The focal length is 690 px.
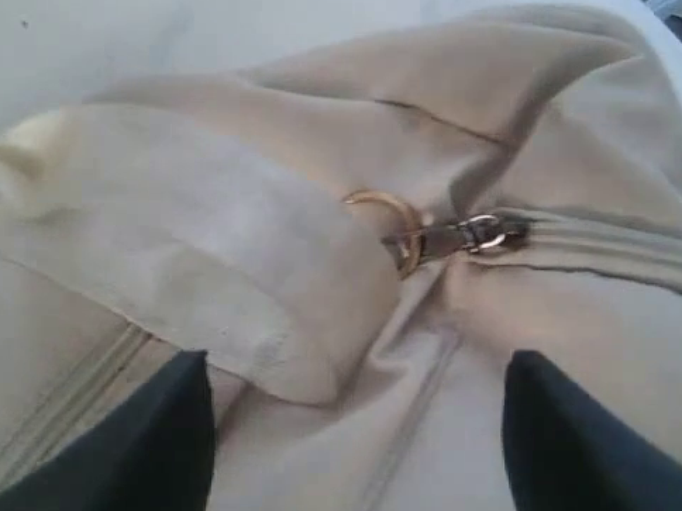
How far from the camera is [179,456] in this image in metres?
0.100

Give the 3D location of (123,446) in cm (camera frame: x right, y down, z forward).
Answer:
(-2.6, 2.3, 8.7)

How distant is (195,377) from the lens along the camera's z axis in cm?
10.6

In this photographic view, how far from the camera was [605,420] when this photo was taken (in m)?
0.095

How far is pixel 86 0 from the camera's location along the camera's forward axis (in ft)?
1.024

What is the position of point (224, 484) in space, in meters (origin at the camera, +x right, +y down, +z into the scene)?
(-0.039, 0.077, 0.239)

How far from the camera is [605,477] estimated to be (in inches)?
3.14

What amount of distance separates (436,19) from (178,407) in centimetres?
37.0

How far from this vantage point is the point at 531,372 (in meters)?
0.106

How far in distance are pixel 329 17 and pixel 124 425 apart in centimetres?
32.6

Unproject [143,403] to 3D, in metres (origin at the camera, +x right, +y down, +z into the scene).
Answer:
(-0.027, 0.020, 0.098)

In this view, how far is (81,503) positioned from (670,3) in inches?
92.93

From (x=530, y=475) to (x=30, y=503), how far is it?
0.069m

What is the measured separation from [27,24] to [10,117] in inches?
1.86

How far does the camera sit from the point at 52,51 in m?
0.296

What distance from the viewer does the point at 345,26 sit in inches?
15.05

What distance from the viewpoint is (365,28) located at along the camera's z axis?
1.274 feet
